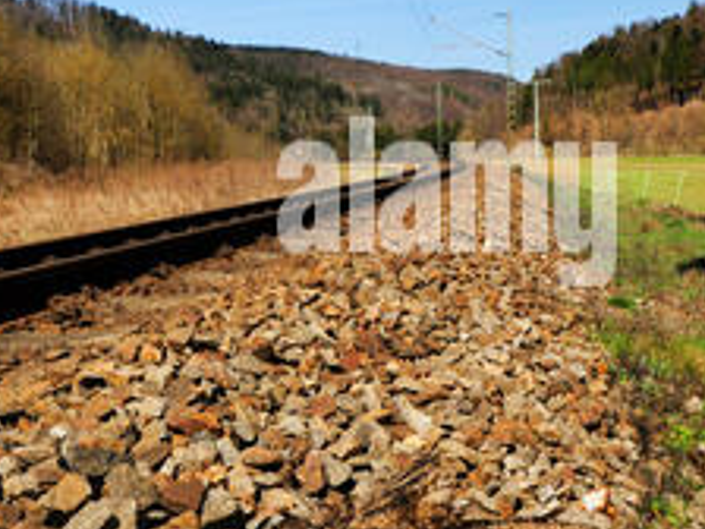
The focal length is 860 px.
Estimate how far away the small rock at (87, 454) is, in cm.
338.9
